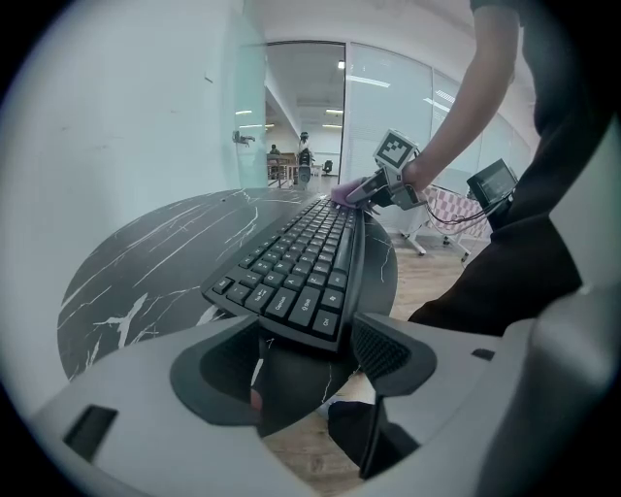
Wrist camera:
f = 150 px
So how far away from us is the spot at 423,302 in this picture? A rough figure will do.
approximately 33in
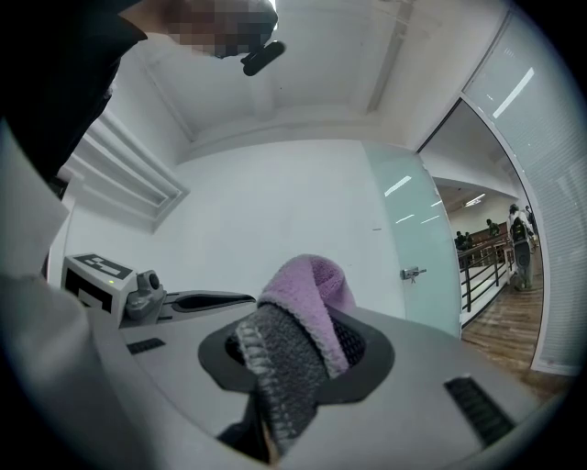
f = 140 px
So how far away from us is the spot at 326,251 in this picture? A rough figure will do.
approximately 42in
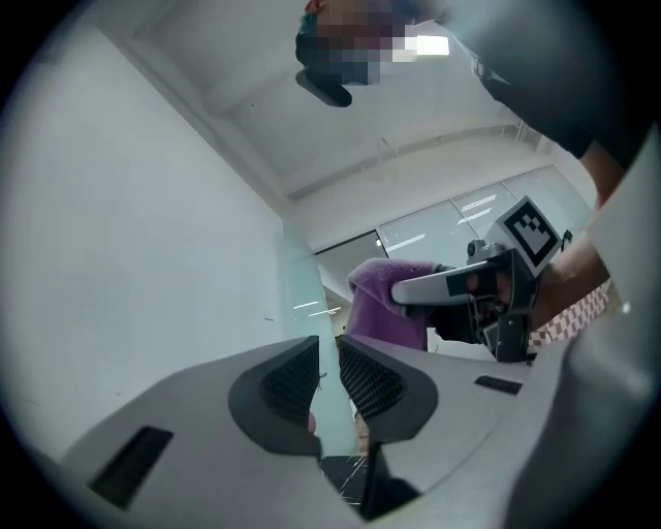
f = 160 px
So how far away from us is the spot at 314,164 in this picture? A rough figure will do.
approximately 81in
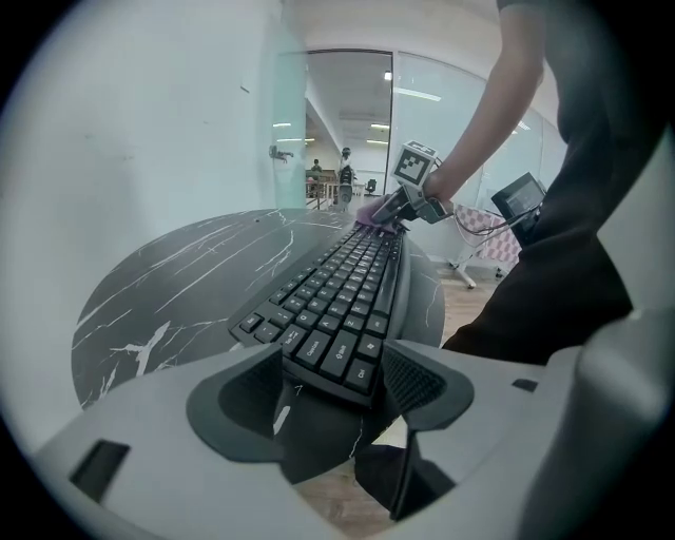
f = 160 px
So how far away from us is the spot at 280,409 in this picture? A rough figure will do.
approximately 3in
